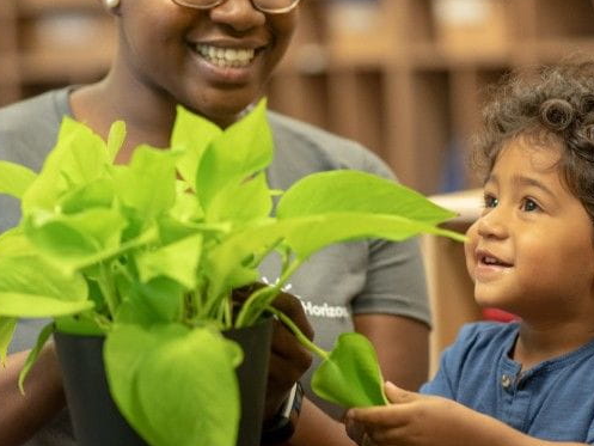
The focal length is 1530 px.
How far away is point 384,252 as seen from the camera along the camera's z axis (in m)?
2.07

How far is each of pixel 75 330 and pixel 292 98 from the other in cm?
552

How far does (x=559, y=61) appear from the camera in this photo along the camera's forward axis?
1.91 meters

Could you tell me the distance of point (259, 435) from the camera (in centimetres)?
123

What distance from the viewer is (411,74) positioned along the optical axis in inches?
245

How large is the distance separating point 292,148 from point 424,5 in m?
4.27

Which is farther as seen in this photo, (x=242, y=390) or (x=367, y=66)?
(x=367, y=66)

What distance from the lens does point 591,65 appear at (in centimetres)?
184

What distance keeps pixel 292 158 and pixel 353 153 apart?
0.10 meters

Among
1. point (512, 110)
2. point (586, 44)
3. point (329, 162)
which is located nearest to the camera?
point (512, 110)

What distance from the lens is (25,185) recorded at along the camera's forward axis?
1.21 m

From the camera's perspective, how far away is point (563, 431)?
161 centimetres

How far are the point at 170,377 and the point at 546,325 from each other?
2.42 feet

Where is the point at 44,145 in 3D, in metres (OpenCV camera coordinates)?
(-0.32, -0.10, 1.97)

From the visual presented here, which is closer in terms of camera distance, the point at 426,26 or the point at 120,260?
the point at 120,260

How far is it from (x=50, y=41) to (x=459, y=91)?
203 cm

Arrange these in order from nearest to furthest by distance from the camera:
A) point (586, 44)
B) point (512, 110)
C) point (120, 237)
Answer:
point (120, 237) < point (512, 110) < point (586, 44)

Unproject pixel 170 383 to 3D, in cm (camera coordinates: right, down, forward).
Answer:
(-9, 11, 106)

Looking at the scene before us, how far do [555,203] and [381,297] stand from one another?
434mm

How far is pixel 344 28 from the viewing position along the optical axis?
20.9 feet

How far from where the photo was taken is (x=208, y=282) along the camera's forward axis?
3.79 ft

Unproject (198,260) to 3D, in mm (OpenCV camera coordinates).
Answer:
(-71, 27, 1114)

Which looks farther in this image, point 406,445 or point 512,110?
point 512,110
